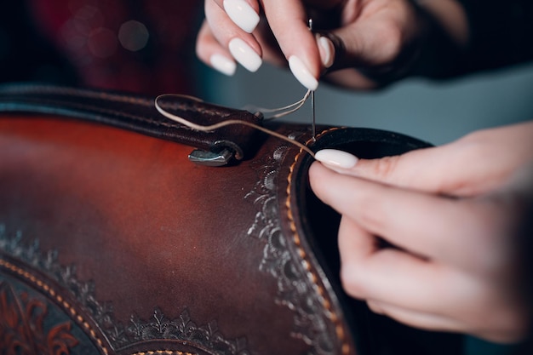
**How long is it, the sewing needle seen at (312, 101)? Answer in mm. Digits only.**
48

**what's the real distance the sewing needle seen at (312, 101) to the metal hardware seen at (211, 157)
Answer in mm. Digits only.**
49

